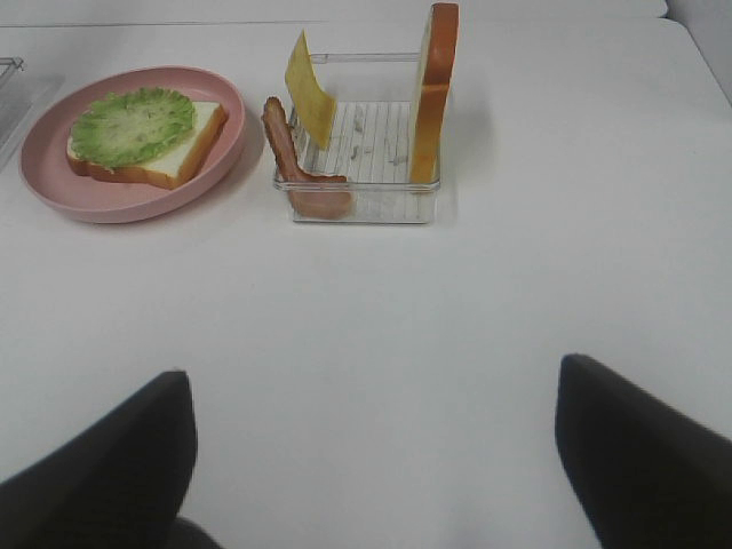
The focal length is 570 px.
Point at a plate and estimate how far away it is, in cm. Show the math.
Pixel: (85, 199)
Opposite edges: (24, 179), (244, 113)
Size in pixels = √((244 - 24)² + (179 - 113)²) = 230 px
Real size ≈ 19.9 cm
Distance from the camera = focal length · real size / size in pixels = 570 · 19.9 / 230 = 49.3 cm
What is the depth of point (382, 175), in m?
0.519
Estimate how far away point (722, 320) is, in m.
0.399
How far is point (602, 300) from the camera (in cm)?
41.7
